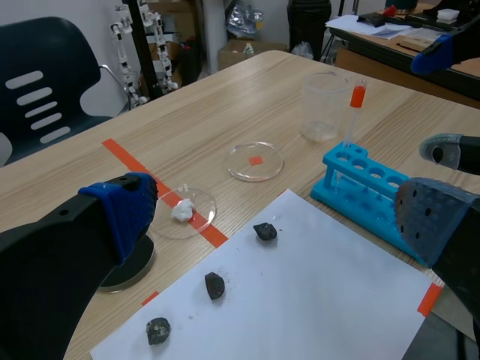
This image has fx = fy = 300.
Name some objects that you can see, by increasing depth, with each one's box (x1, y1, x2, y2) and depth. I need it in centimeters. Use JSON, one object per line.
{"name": "dark rock", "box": [146, 317, 171, 345], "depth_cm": 27.0}
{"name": "dark rock", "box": [205, 272, 225, 300], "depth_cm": 30.2}
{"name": "test tube", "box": [337, 80, 367, 185], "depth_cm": 31.0}
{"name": "white paper sheet", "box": [91, 190, 430, 360], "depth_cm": 31.9}
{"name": "black round disc", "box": [99, 235, 154, 292], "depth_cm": 33.7}
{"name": "dark rock", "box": [253, 223, 277, 241], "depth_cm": 34.9}
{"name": "white cotton ball", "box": [171, 199, 195, 222], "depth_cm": 38.3}
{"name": "clear glass dish", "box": [149, 184, 217, 239], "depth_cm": 38.5}
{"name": "blue test tube rack", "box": [310, 142, 423, 263], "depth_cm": 40.0}
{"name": "clear plastic beaker", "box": [300, 71, 351, 141], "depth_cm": 44.0}
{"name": "clear glass dish", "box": [225, 142, 284, 182], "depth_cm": 46.9}
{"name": "black plastic chair", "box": [0, 17, 111, 164], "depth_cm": 93.4}
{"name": "white paper sheet", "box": [326, 15, 410, 40], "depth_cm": 105.8}
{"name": "cardboard box", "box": [148, 41, 180, 61], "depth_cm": 225.1}
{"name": "cardboard box", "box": [218, 40, 287, 70], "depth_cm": 227.7}

